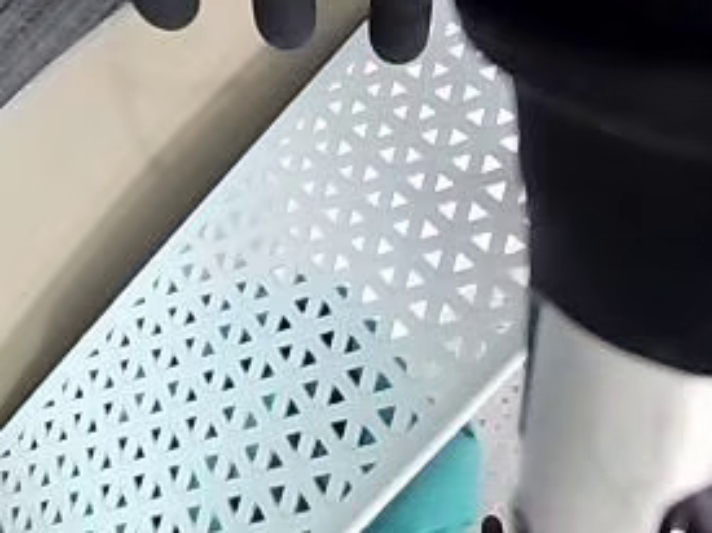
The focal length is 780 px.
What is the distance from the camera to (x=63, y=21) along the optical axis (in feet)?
2.037

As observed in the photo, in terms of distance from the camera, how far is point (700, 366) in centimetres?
6.2

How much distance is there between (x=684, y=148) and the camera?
0.048 meters

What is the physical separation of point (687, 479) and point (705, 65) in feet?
0.137

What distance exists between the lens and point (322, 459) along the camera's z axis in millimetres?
232

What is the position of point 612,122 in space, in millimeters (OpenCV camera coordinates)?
(17, -9, 49)

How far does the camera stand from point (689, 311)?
58 mm

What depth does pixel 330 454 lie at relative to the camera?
23.1cm

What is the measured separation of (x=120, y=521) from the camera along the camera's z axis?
0.260 meters

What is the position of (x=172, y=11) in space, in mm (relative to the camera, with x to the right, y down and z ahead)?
(-39, -54, 161)

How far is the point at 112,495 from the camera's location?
265 millimetres

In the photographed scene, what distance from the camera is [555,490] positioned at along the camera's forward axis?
7.7cm

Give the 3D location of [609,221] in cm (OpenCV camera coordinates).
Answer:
(1.8, -0.3, 5.6)
